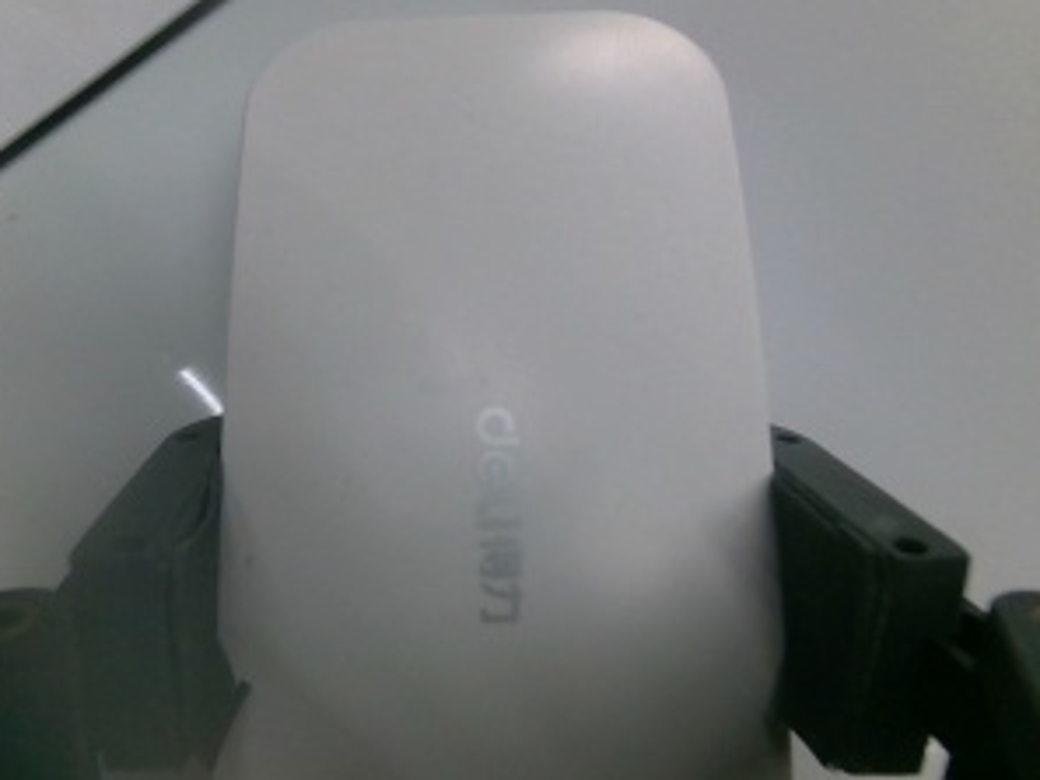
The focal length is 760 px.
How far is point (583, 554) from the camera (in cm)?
7.8
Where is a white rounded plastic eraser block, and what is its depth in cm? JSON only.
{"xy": [498, 582], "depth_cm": 7.7}
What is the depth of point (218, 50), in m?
0.311
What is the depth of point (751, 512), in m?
0.083
